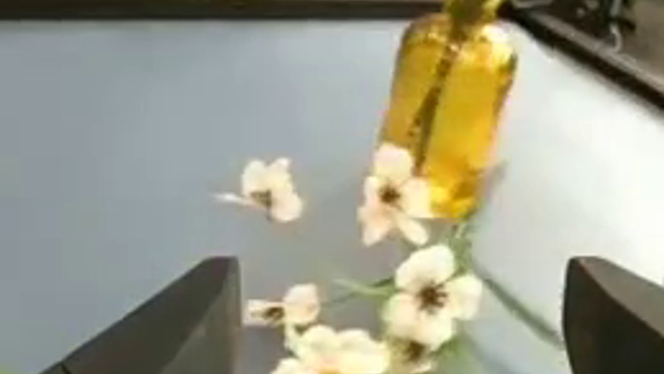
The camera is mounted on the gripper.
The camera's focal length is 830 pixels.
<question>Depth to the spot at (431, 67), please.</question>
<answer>44.2 centimetres.</answer>
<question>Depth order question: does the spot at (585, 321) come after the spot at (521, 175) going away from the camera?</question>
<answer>nope</answer>
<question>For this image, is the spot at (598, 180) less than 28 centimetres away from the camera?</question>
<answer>nope</answer>
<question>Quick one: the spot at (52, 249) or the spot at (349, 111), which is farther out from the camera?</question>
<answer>The more distant is the spot at (349, 111).</answer>
